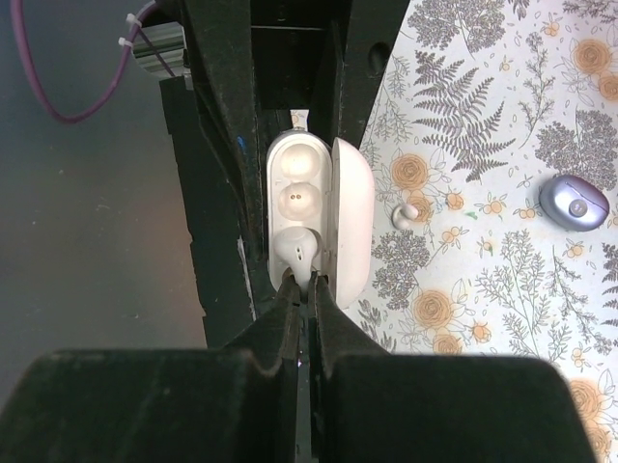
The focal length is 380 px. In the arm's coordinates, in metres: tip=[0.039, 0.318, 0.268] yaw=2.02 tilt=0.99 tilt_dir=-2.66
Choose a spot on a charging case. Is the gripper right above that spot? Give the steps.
Charging case: at (321, 185)
Going straight down, the gripper lands at: (320, 281)
Offset right in the picture: about 0.007 m
Offset up in the picture: about 0.037 m
Picture right, in the arm's axes = (cos(yaw), sin(yaw)) = (cos(2.02), sin(2.02)) = (-0.434, 0.901)
Picture up, in the arm's axes = (-sin(yaw), cos(yaw)) = (-0.901, -0.434)
Move = offset right * picture right + offset up * picture up = 0.007 * (-0.434, 0.901) + 0.037 * (-0.901, -0.434) = (-0.036, -0.010) m
Target = tip + move = (0.039, 0.318) + (-0.036, -0.010) = (0.003, 0.308) m
Length of the move = sqrt((-0.036)^2 + (-0.010)^2) = 0.037 m
Lined up (within 0.02 m)? 0.037 >= 0.02, so no
